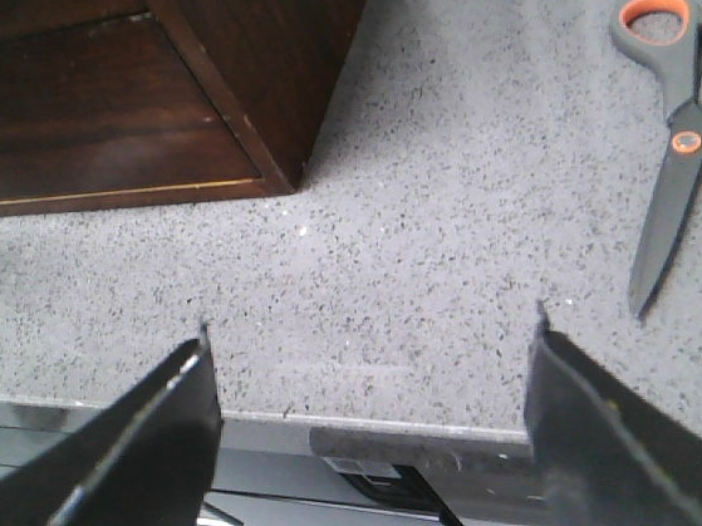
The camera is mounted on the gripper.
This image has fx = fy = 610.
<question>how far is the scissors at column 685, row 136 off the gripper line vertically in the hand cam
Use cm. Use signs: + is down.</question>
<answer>-1.0</answer>
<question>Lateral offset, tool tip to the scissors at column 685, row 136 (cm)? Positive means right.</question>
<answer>13.2</answer>
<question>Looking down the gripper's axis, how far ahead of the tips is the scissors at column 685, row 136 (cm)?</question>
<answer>15.0</answer>
